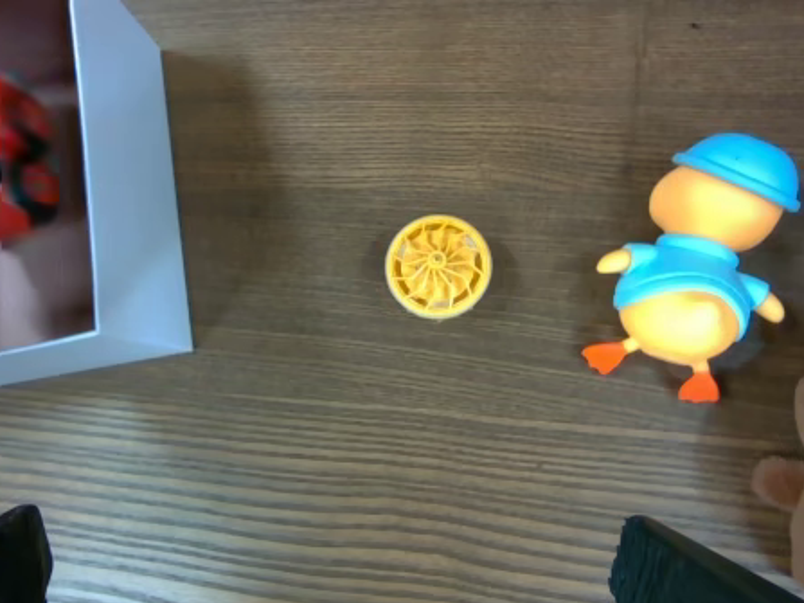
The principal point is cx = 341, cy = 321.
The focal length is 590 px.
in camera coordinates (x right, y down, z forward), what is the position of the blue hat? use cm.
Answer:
(16.8, -6.6, 24.2)
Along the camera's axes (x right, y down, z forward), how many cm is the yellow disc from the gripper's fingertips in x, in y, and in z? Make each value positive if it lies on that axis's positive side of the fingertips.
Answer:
(4.9, -6.1, 19.0)
